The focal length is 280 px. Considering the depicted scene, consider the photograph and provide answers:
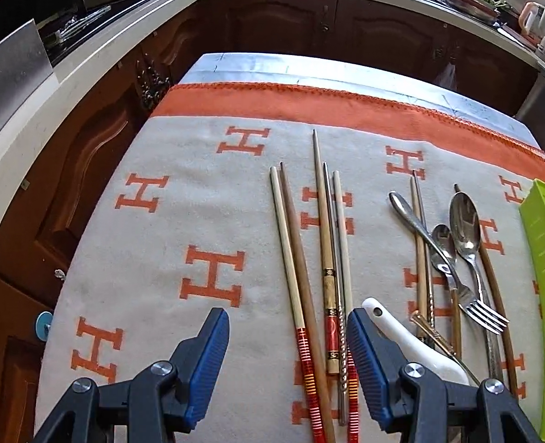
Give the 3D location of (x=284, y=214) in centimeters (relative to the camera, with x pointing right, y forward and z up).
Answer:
(1.0, 23.4, 0.6)

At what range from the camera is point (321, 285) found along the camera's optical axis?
7.96 inches

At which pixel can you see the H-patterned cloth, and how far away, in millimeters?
(175,227), 227 millimeters

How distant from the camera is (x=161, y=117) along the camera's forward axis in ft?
1.03

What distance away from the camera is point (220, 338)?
0.344 feet

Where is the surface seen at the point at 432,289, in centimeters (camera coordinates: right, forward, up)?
(12.8, 19.6, -5.2)

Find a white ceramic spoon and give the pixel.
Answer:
(400, 337)

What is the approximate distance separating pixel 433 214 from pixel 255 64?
342 mm

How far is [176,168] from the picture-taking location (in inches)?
10.41

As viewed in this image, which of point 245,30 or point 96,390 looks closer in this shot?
point 96,390

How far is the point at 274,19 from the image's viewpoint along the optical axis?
65.4 cm

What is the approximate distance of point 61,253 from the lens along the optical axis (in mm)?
281

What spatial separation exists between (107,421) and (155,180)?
0.750 feet

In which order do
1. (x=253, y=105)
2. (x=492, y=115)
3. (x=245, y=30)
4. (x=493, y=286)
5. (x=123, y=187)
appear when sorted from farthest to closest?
(x=245, y=30) → (x=492, y=115) → (x=253, y=105) → (x=123, y=187) → (x=493, y=286)

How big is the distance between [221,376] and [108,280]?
0.12 m

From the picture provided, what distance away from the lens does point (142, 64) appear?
0.40m

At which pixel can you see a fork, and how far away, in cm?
[482,314], 17.7 cm

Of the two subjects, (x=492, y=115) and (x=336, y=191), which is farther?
(x=492, y=115)

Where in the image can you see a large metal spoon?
[466, 218]

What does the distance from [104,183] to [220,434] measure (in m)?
0.36

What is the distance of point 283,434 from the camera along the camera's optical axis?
14.3 cm
